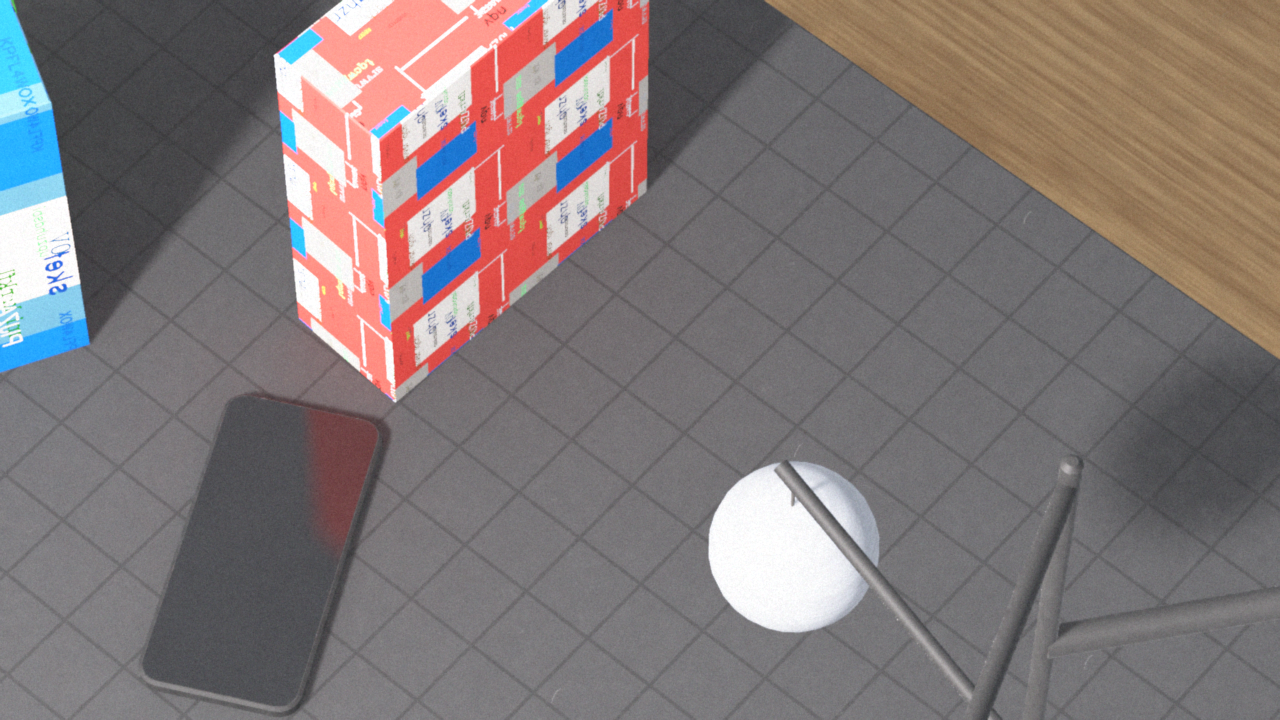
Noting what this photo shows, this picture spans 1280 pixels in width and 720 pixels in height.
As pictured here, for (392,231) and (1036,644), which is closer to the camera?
(1036,644)

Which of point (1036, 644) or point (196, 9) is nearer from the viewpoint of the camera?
point (1036, 644)

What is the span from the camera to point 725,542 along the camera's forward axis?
2009 mm

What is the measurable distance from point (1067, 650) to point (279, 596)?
517 mm

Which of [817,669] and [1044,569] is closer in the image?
[1044,569]

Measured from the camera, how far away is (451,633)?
2.29m

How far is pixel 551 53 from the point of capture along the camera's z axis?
224.2 cm

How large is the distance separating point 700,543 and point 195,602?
0.740 ft

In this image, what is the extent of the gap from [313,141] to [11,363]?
0.22m

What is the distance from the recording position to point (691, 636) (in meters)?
2.29

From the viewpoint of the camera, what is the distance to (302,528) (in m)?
2.31

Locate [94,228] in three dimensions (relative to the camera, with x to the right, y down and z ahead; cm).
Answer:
(-25.2, -6.1, 239.9)

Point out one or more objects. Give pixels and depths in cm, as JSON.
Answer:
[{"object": "ball", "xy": [789, 550], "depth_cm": 199.5}]

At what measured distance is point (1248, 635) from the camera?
2.29 m

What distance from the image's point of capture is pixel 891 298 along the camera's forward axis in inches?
93.74

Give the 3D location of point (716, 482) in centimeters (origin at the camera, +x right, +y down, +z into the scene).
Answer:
(3.4, 5.5, 232.9)

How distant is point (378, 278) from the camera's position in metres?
2.27

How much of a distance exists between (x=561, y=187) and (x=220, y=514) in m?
0.21
